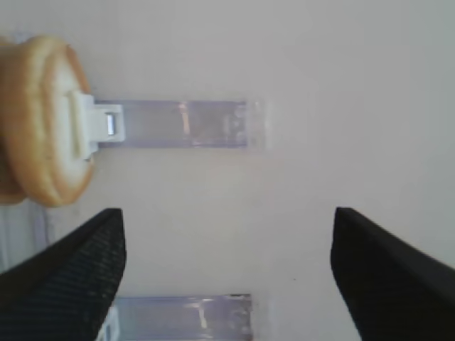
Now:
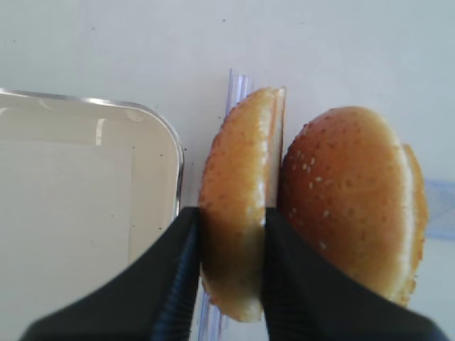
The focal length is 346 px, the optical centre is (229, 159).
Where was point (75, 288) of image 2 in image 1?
out of view
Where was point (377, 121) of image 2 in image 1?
[34, 41]
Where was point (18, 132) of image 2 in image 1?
out of view
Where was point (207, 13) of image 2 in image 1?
out of view
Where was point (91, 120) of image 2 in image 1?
out of view
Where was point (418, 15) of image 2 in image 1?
out of view
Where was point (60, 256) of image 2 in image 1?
out of view
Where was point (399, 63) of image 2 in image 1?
[146, 10]
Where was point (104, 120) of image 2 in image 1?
out of view
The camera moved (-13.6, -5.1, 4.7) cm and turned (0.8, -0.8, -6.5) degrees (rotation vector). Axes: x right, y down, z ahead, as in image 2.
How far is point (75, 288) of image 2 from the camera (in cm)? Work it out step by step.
Same point in image 1: out of view, so can't triangulate
Estimated depth ≈ 21.0 cm
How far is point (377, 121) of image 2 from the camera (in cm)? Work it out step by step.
Same point in image 1: (34, 41)
Lens distortion: small
Without the rotation = (34, 41) rotated by (-0.8, 0.8, 6.5) degrees = (55, 26)
Disparity in x = 55 − 377 = -322 px
Pixels from centre = 55 − 229 = -174 px
Depth = (focal length × move right − pixels from centre × move ahead) ÷ disparity = (346 × (-13.6) − (-174) × 4.7) ÷ (-322) = (-4705.6 − (-817.8)) ÷ (-322) = -3887.8 ÷ (-322) = 12.1 cm
